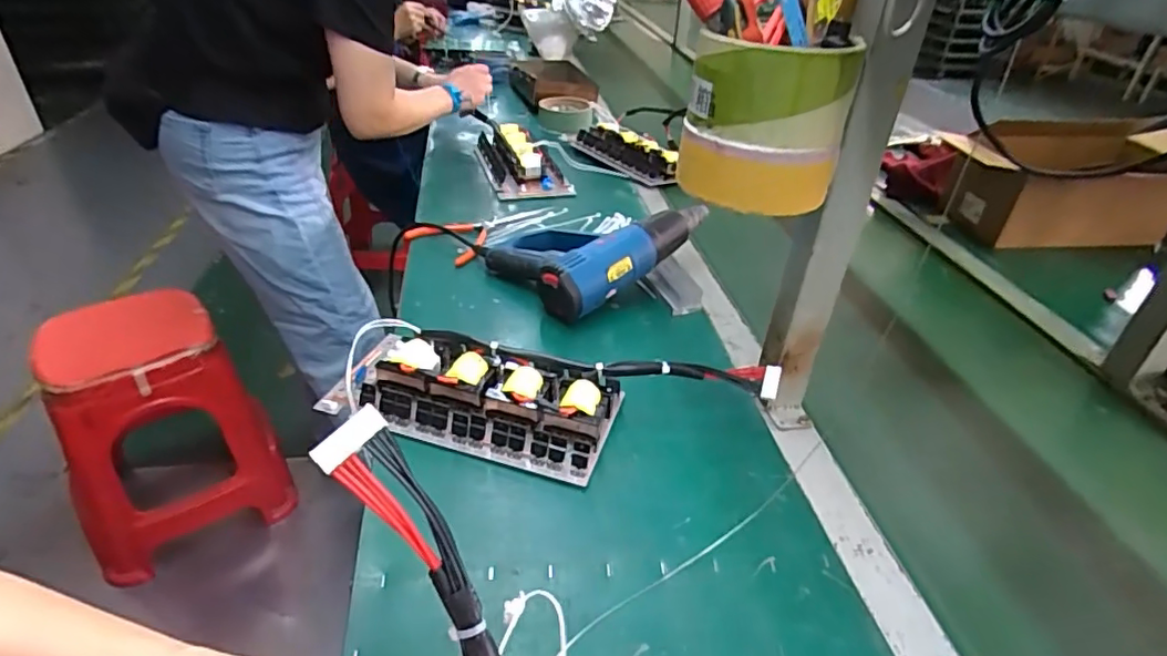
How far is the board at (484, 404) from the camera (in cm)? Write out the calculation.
Endpoints: (358, 361), (609, 434)
Physical size ≈ 26.1 cm
Size in the image = sqrt((609 - 358)^2 + (434 - 361)^2) = 261 px
Focal length ≈ 630 px
Depth = focal length * physical size / size in the image = 630 * 26.1 / 261 = 63.0 cm
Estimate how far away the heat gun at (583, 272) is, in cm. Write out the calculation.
Endpoints: (483, 253), (704, 217)
Physical size ≈ 31.5 cm
Size in the image = sqrt((704 - 483)^2 + (253 - 217)^2) = 224 px
Depth = focal length * physical size / size in the image = 630 * 31.5 / 224 = 88.6 cm
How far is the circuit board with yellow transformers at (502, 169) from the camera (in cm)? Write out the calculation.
Endpoints: (476, 155), (576, 192)
Physical size ≈ 20.3 cm
Size in the image = sqrt((576 - 476)^2 + (192 - 155)^2) = 107 px
Depth = focal length * physical size / size in the image = 630 * 20.3 / 107 = 119.5 cm
